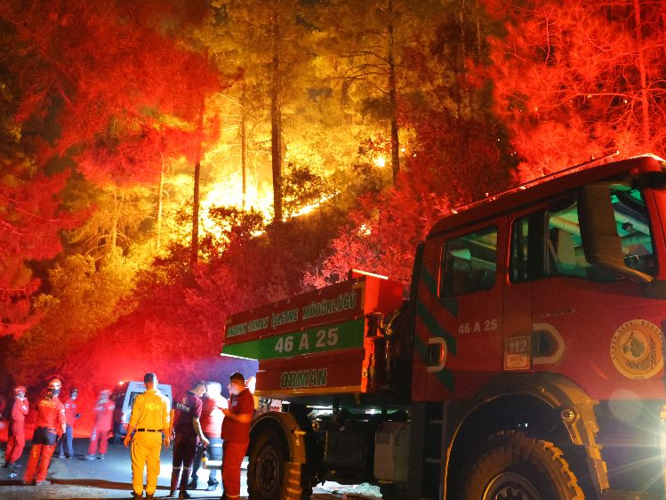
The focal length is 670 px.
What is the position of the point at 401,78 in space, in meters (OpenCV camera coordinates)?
(2.62, -6.54, 25.62)

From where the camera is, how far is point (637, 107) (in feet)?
41.2

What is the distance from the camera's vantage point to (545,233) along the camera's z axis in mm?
4868

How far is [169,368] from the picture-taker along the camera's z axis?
29230 millimetres

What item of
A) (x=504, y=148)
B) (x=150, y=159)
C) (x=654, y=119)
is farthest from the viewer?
(x=150, y=159)

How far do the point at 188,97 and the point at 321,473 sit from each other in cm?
2379

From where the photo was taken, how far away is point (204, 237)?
1135 inches

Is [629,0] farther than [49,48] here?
No

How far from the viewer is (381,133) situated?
2706cm

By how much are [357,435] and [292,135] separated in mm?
26952

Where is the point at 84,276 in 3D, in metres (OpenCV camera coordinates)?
(-13.98, 1.48, 38.17)

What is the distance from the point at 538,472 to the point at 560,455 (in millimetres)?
177

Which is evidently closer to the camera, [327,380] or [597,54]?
[327,380]

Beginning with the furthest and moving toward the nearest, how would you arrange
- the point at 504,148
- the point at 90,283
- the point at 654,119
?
the point at 90,283 → the point at 504,148 → the point at 654,119

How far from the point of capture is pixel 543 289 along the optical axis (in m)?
4.71

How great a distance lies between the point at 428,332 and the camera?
5.73 metres

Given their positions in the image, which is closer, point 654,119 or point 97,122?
point 654,119

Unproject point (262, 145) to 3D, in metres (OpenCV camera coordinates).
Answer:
(-3.69, -5.49, 35.40)

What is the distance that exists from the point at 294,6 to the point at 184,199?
48.4ft

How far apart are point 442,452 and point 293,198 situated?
74.6 feet

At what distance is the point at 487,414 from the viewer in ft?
16.3

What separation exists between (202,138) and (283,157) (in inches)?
159

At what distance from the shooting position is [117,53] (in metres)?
18.5
